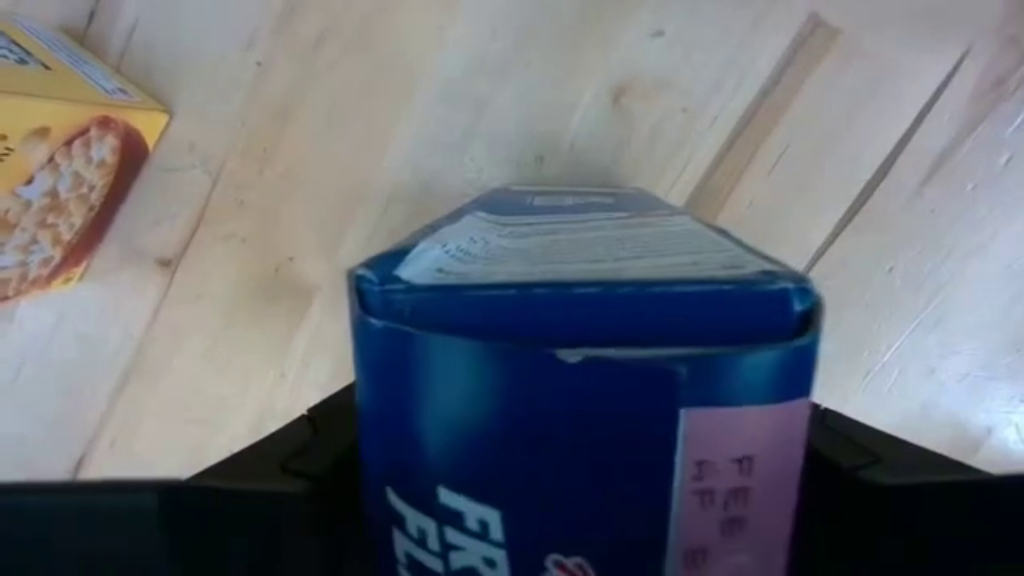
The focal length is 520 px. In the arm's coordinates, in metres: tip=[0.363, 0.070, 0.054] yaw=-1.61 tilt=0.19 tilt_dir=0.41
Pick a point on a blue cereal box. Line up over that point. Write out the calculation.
Blue cereal box: at (584, 368)
Spot straight below the gripper: (560, 376)
Offset right in the picture ≈ 0.002 m
Offset up in the picture ≈ 0.022 m
Picture right, in the arm's axes = (cos(yaw), sin(yaw)) = (cos(-1.61), sin(-1.61)) = (-0.039, -0.999)
Picture up, in the arm's axes = (-sin(yaw), cos(yaw)) = (0.999, -0.039)
Move = offset right × picture right + offset up × picture up = 0.002 × (-0.039, -0.999) + 0.022 × (0.999, -0.039) = (0.022, -0.003) m
Target = tip + move = (0.363, 0.070) + (0.022, -0.003) = (0.385, 0.067) m
Length of the move = √(0.022² + (-0.003)²) = 0.022 m
Lined up before moving (within 0.02 m)? 0.022 ≥ 0.02, so no
